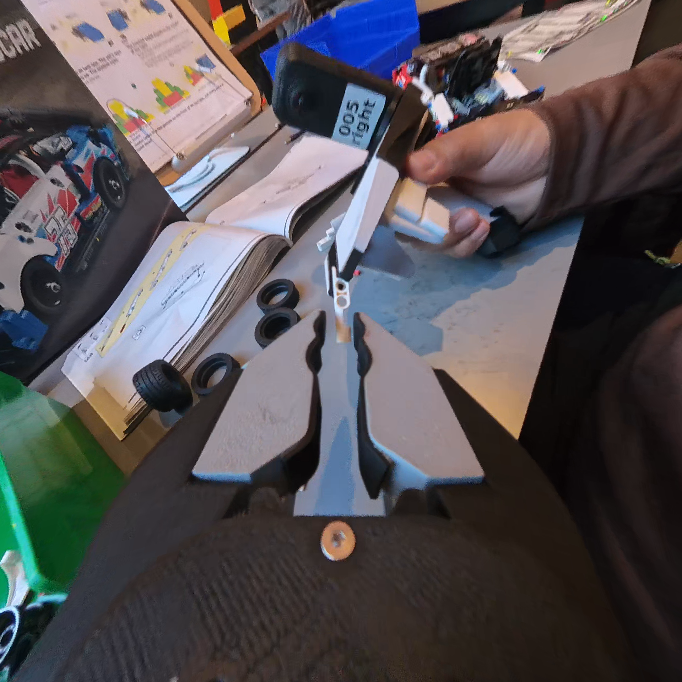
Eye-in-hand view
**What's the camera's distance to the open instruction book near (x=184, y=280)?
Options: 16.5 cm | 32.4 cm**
32.4 cm

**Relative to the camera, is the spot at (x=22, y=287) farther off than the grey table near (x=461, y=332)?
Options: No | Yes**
Yes

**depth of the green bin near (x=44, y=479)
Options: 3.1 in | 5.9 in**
5.9 in

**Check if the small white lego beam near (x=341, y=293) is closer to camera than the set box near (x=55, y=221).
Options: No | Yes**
Yes

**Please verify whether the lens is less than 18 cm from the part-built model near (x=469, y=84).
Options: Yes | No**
No

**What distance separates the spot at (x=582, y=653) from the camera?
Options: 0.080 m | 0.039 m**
0.039 m

